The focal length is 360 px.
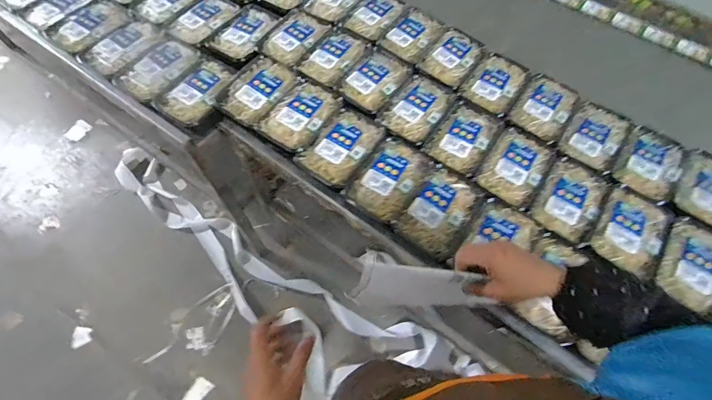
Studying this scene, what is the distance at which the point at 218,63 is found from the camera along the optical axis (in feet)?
2.817

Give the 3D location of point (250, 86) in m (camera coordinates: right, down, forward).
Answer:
(-0.237, -0.257, 0.810)

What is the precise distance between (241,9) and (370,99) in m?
0.467

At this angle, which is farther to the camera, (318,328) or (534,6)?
(318,328)

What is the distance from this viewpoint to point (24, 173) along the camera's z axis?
181.5 centimetres

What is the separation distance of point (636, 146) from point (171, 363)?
1.709 meters

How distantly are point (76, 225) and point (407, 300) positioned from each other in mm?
1556

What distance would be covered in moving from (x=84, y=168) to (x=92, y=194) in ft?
0.523

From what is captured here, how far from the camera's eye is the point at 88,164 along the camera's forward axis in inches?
73.74

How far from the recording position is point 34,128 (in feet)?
6.655

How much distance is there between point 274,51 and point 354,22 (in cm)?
23.1

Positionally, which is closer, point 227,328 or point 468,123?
point 468,123

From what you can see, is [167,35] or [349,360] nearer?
[167,35]

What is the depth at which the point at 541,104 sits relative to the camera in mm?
836

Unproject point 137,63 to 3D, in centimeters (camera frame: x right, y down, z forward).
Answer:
(-52.3, -32.8, 86.3)

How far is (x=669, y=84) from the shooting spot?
1.086 meters

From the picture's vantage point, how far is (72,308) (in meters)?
1.573

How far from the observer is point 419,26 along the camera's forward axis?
941 millimetres

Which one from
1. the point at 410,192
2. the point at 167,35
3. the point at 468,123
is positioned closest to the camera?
the point at 410,192

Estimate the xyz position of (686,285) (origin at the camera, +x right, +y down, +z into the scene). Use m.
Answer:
(0.599, 0.155, 0.647)

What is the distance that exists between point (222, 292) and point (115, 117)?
80.1 cm

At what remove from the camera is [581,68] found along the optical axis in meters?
1.266

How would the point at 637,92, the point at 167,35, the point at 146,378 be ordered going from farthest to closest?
the point at 146,378 → the point at 637,92 → the point at 167,35
